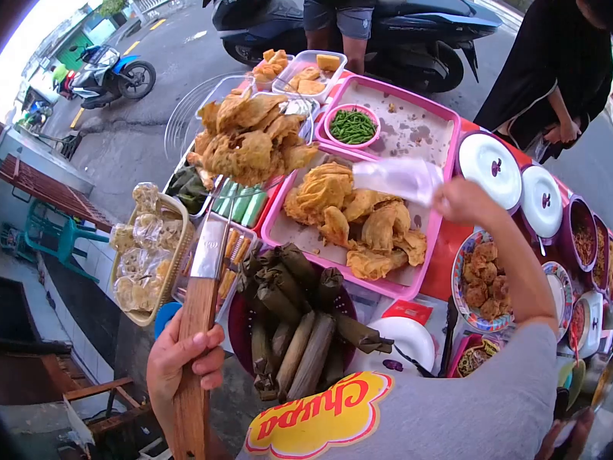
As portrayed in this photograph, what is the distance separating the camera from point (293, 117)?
0.36 metres

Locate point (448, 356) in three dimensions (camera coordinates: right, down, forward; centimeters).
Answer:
(31.2, 27.6, 39.4)

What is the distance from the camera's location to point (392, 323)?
0.42 m

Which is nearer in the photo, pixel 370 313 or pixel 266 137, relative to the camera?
pixel 266 137

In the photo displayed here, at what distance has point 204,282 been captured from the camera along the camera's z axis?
230 mm

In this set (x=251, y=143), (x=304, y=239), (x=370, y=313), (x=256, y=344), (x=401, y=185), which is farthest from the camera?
(x=304, y=239)

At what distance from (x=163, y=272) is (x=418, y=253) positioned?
22.64 inches

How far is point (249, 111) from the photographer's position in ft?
1.10

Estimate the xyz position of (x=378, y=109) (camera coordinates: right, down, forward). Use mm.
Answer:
(205, -351, 595)

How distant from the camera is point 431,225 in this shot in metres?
0.48

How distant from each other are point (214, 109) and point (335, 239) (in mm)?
354

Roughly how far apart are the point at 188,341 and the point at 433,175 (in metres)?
0.48

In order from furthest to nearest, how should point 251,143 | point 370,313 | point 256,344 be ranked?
point 370,313, point 256,344, point 251,143

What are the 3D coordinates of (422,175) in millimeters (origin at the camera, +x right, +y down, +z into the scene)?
(225, -109, 413)

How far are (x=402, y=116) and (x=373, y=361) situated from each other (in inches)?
24.61

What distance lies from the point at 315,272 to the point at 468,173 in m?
0.41

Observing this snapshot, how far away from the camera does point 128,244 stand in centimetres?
52.8

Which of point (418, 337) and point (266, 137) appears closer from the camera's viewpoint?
point (266, 137)

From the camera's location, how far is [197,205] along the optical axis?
1.864 feet

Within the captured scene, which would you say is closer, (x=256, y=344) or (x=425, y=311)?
(x=256, y=344)

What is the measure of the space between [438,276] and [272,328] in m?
0.39

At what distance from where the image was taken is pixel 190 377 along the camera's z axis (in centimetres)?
16.5

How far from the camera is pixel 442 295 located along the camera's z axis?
17.74 inches
